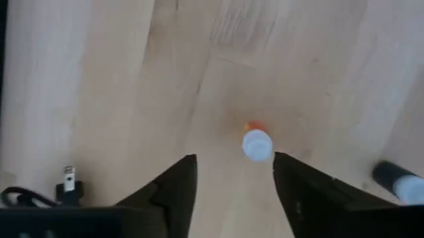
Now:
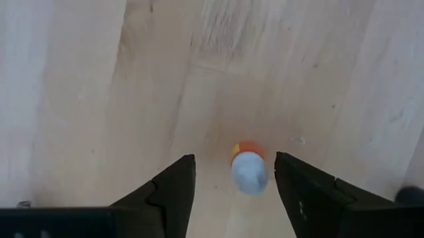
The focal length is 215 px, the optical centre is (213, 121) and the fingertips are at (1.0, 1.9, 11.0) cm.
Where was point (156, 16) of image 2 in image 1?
[181, 13]
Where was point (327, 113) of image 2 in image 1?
[322, 100]
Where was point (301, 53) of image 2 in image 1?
[303, 50]
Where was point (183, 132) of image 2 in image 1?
[201, 113]
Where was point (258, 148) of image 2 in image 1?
[264, 126]
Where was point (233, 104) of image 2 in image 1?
[244, 90]
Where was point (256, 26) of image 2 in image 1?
[266, 24]
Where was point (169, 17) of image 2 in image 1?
[192, 14]
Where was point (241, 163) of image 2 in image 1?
[250, 139]
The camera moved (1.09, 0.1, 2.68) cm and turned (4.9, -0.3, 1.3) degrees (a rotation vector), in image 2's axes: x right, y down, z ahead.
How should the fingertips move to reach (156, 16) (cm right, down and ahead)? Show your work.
In image 1: (181, 13)
Lens distortion: small
Without the rotation = (181, 13) rotated by (-4.9, 0.3, -1.3) degrees = (181, 36)
Parallax in x = 181 - 156 = 25 px
Pixels from centre = 181 - 213 = -32 px
Depth = (focal length × move right - pixels from centre × move ahead) / parallax = (215 × 1.09 - (-32) × 2.68) / 25 = (234.35 - (-85.76)) / 25 = 320.11 / 25 = 12.8 cm
Right of the camera = (x - centre x) × depth / focal length = (156 - 213) × 12.8 / 215 = -3.4 cm
Down from the camera = (y - centre y) × depth / focal length = (16 - 121) × 12.8 / 215 = -6.3 cm
Offset = (right, down, depth) - fingertips = (-3.4, -6.3, 12.8) - (1.0, 1.9, 11.0) = (-4.4, -8.2, 1.8) cm
Between the fingers? no
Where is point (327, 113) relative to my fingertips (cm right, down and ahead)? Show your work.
In image 1: (322, 100)
Lens distortion: small
Without the rotation = (322, 100) rotated by (-4.9, 0.3, -1.3) degrees = (323, 116)
Parallax in x = 323 - 327 = -4 px, too small to triangulate
Depth by eye ≈ 12.7 cm
Right of the camera = (x - centre x) × depth / focal length = (327 - 213) × 12.7 / 215 = 6.7 cm
Down from the camera = (y - centre y) × depth / focal length = (113 - 121) × 12.7 / 215 = -0.5 cm
Offset = (right, down, depth) - fingertips = (6.7, -0.5, 12.7) - (1.0, 1.9, 11.0) = (5.7, -2.4, 1.7) cm
Between the fingers? no
